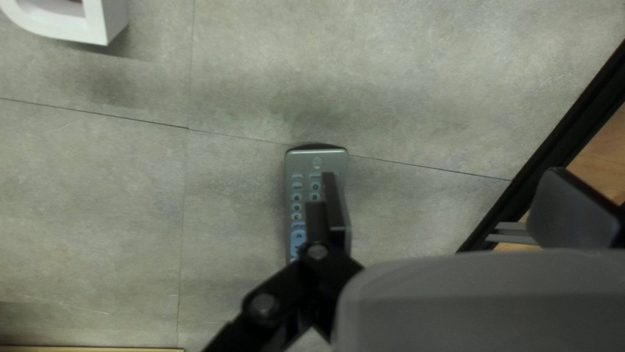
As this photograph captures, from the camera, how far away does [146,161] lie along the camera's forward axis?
0.282 meters

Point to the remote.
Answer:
(317, 159)

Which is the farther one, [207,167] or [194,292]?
[194,292]

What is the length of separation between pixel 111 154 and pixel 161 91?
0.241 ft

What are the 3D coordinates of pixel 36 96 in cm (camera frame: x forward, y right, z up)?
(24.0, -18.7, 5.6)

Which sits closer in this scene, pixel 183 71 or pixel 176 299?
pixel 183 71

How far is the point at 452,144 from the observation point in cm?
30.2

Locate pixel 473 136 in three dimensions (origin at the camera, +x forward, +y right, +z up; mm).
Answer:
(299, 139, 36)

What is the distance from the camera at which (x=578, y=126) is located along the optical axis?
29.4 cm

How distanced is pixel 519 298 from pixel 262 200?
0.266 meters

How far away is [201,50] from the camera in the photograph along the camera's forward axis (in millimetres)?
230

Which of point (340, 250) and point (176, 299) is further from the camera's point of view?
point (176, 299)

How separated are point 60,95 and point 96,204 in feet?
0.351

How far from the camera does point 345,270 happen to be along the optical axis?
9.8 centimetres

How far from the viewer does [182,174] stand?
0.295 m

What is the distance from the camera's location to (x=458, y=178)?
0.329 metres

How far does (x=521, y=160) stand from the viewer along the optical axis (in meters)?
0.321

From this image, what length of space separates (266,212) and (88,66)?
0.596 feet
